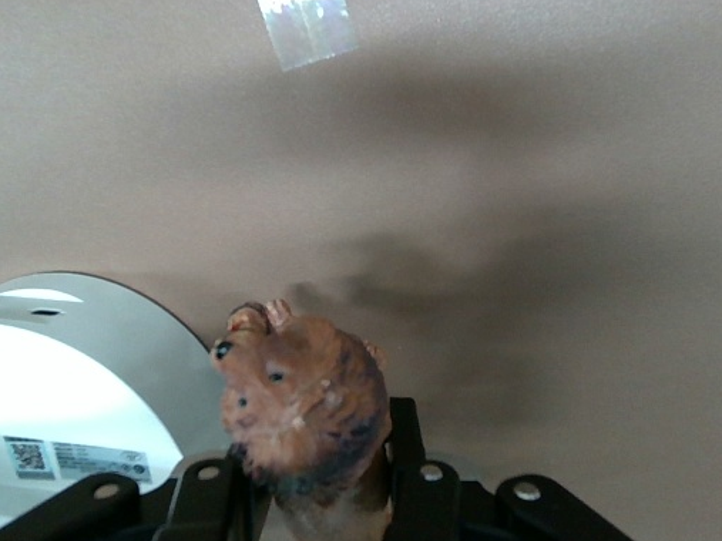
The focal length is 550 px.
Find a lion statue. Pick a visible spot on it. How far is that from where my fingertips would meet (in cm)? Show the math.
Where the fingertips would meet: pixel (332, 429), depth ≈ 16.4 cm
Lion statue: pixel (306, 403), depth ≈ 11.4 cm
Ahead = object depth - fingertip depth = 11.4 - 16.4 = -5.0 cm
Right of the fingertips ≈ -0.2 cm
Down from the fingertips ≈ -2.5 cm
Total distance = sqrt(ahead^2 + right^2 + down^2) = sqrt((-5.0)^2 + (-0.2)^2 + (-2.5)^2) = 5.6 cm
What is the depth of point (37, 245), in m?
0.188
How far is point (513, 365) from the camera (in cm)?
17.8
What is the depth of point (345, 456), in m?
0.115
